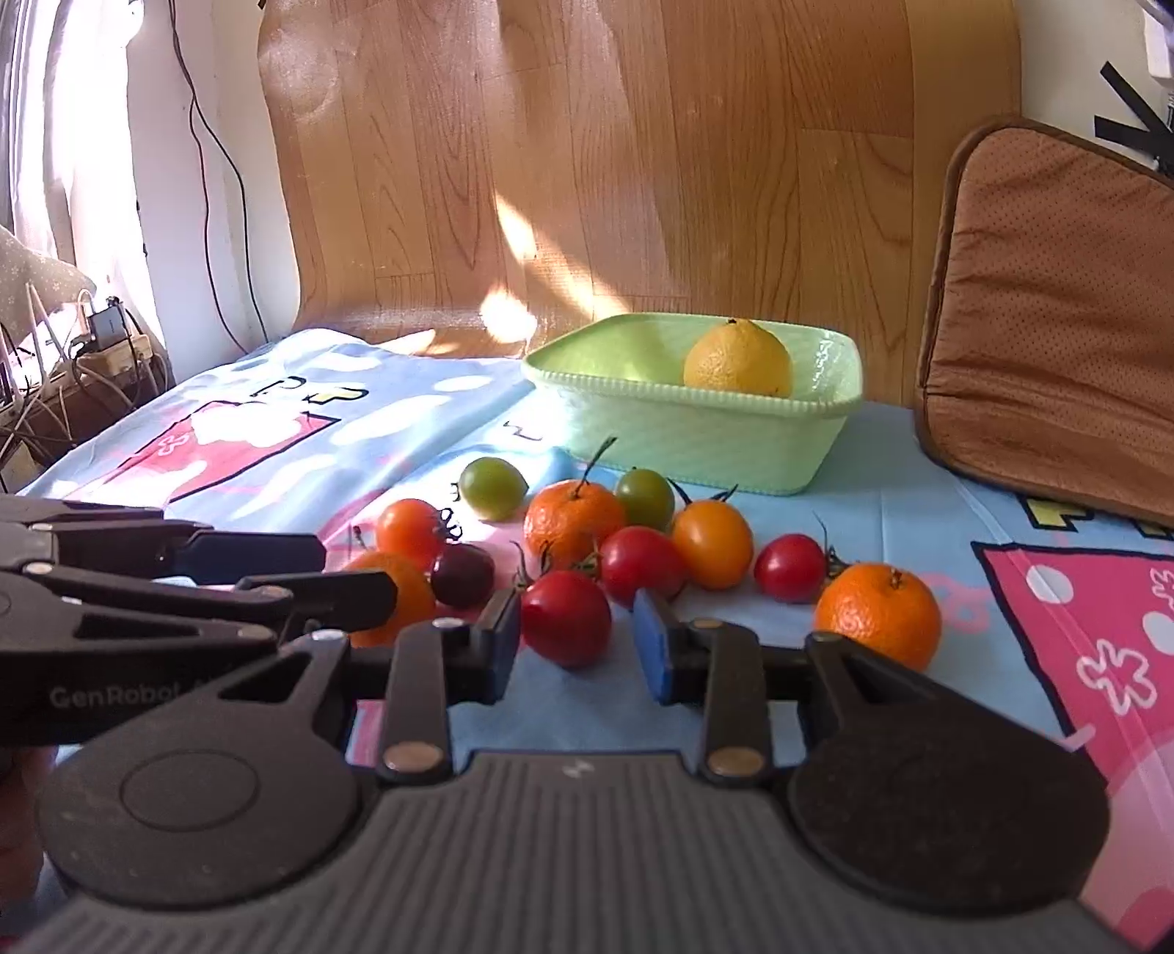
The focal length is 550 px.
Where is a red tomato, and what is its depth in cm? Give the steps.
Position in the image: (566, 618)
Edges: (566, 570), (566, 669)
Apparent span = 669 - 570 = 99 px
Real span ≈ 3.2 cm
Depth = focal length * real span / apparent span = 550 * 3.2 / 99 = 17.8 cm
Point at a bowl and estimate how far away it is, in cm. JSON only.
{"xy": [698, 434], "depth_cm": 24.5}
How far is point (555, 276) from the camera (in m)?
0.480
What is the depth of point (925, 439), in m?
0.298
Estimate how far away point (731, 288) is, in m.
0.417
